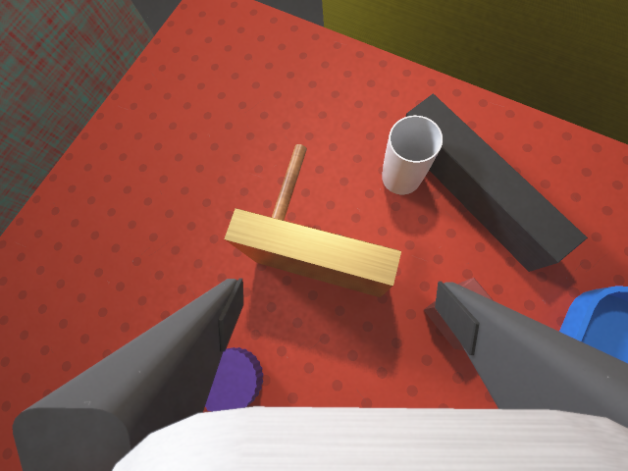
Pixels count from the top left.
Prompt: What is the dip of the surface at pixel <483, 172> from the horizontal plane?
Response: approx. 0 degrees

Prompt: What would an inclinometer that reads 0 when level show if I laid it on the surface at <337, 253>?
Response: approx. 0 degrees

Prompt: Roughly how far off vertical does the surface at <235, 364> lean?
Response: approx. 90 degrees

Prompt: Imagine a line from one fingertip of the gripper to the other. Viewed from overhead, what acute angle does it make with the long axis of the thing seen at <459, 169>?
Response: approx. 52 degrees

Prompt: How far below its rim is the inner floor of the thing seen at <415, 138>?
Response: approx. 7 cm

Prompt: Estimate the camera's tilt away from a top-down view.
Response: approx. 16 degrees

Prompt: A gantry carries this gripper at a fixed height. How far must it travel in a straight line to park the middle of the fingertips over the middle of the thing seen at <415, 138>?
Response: approx. 14 cm

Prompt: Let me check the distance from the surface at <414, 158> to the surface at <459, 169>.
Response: approx. 5 cm

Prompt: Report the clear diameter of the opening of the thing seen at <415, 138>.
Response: approx. 4 cm

